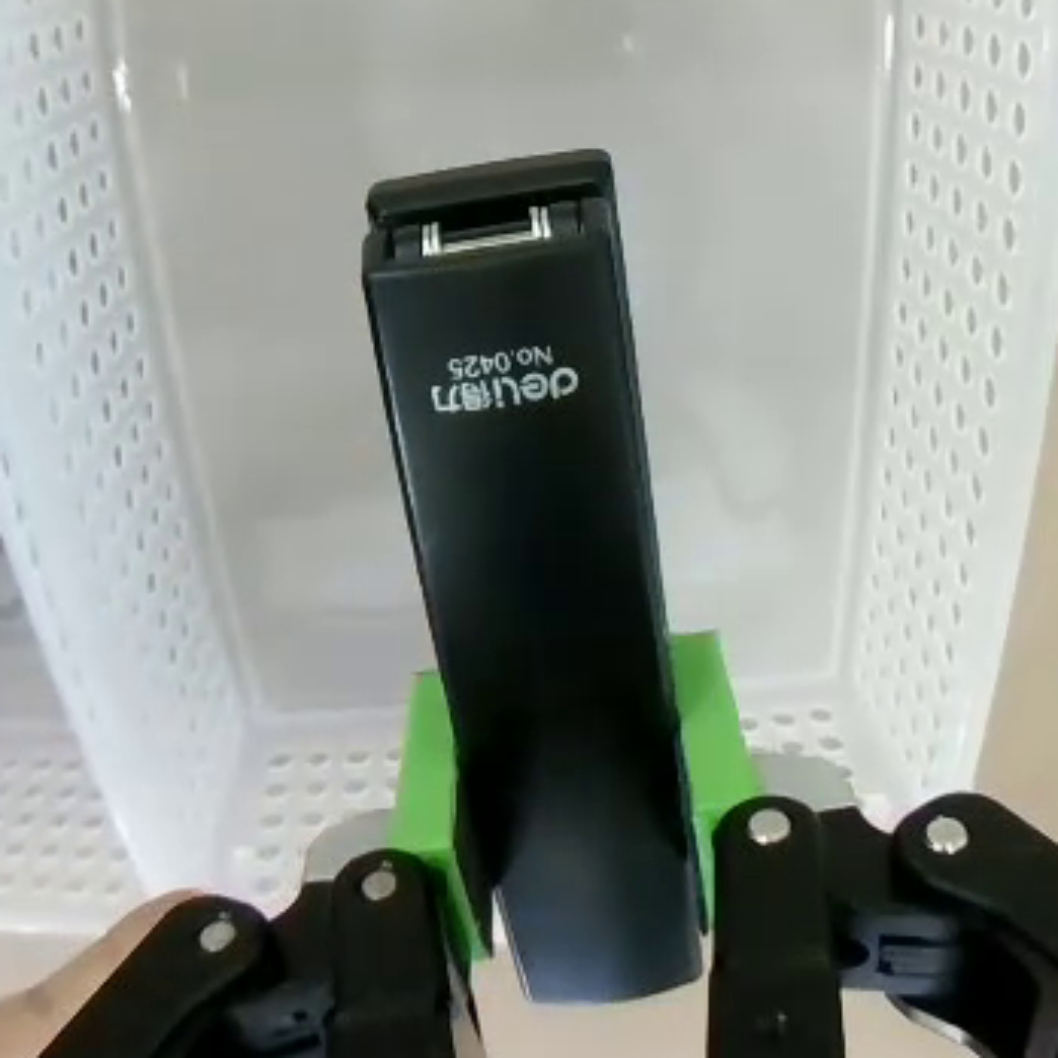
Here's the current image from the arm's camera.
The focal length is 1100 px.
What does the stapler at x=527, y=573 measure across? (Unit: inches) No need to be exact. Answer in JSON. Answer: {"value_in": 1}
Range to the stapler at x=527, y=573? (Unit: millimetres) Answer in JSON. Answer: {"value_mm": 122}
